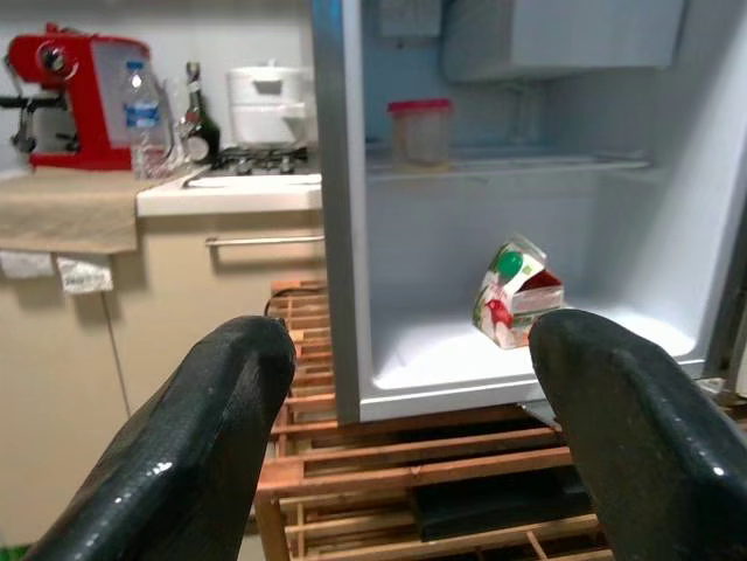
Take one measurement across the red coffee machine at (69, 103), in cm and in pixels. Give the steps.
Physical size ≈ 28.0 cm
Endpoints: (58, 166), (82, 32)
Size in the image = √((82 − 58)² + (166 − 32)²) = 136 px
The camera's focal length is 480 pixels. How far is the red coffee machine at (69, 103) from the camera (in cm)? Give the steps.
Distance from the camera = focal length × physical size ÷ size in the image = 480 × 28.0 ÷ 136 = 98.8 cm
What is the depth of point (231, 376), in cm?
7.1
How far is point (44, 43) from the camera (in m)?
0.866
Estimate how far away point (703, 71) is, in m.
0.469
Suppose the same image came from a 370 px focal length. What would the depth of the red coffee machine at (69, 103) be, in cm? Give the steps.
Distance from the camera = focal length × physical size ÷ size in the image = 370 × 28.0 ÷ 136 = 76.2 cm
